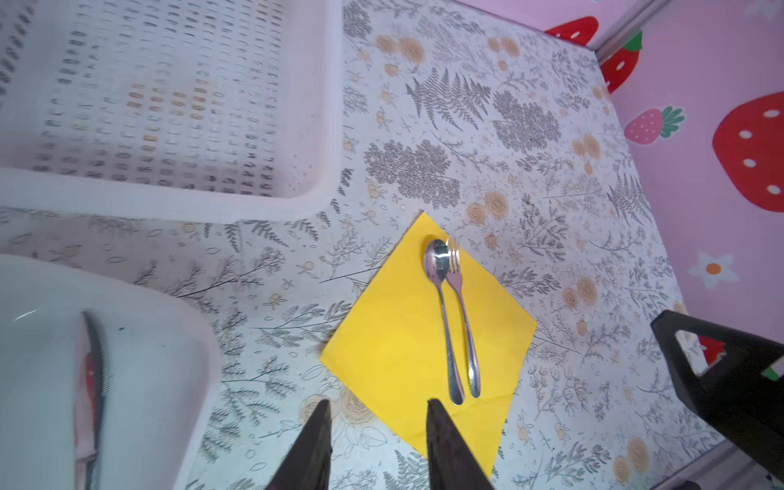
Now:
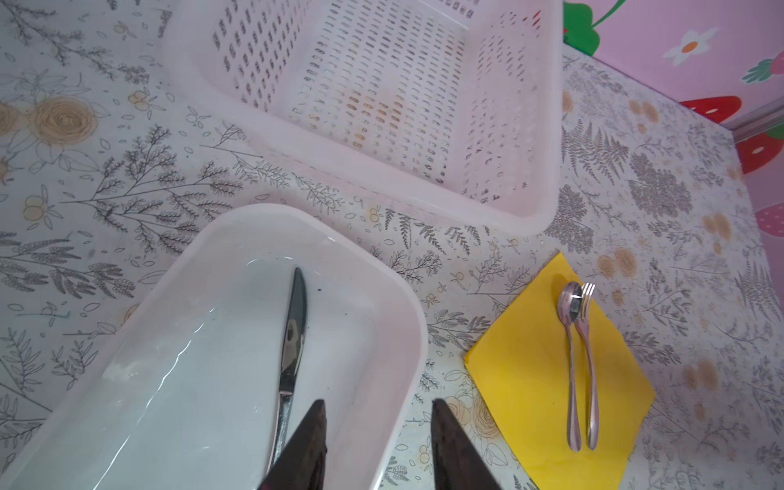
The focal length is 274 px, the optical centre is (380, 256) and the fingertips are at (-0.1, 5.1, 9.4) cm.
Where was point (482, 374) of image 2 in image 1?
[345, 362]
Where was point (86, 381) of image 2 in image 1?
out of view
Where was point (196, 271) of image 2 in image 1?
out of view
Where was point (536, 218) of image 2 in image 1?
[312, 196]
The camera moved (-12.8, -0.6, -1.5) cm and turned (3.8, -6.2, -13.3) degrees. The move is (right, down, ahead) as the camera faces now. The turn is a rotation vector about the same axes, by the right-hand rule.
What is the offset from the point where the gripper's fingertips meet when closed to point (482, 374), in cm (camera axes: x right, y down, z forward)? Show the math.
In image 1: (345, 362)
Lens distortion: small
Corrected for the turn = (345, 362) rotated by (-3.8, 6.2, 13.3) degrees = (348, 374)
Parallax in x = 348 − 482 = -134 px
Pixels from centre = 348 − 380 = -32 px
Depth = (focal length × move right − pixels from centre × move ahead) ÷ parallax = (274 × (-12.8) − (-32) × (-1.5)) ÷ (-134) = (-3507.2 − 48) ÷ (-134) = -3555.2 ÷ (-134) = 26.5 cm
Right of the camera ≈ 9.9 cm
Down from the camera ≈ 10.7 cm
From the fingertips = (right, down, depth) − fingertips = (9.9, 10.7, 26.5) − (-0.1, 5.1, 9.4) = (10.0, 5.6, 17.1) cm
Between the fingers? no
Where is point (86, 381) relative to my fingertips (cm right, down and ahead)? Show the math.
In image 1: out of view, so can't triangulate
Estimated depth ≈ 13.5 cm
Right of the camera ≈ -14.5 cm
Down from the camera ≈ 5.8 cm
From the fingertips = (right, down, depth) − fingertips = (-14.5, 5.8, 13.5) − (-0.1, 5.1, 9.4) = (-14.4, 0.7, 4.1) cm
Between the fingers? no
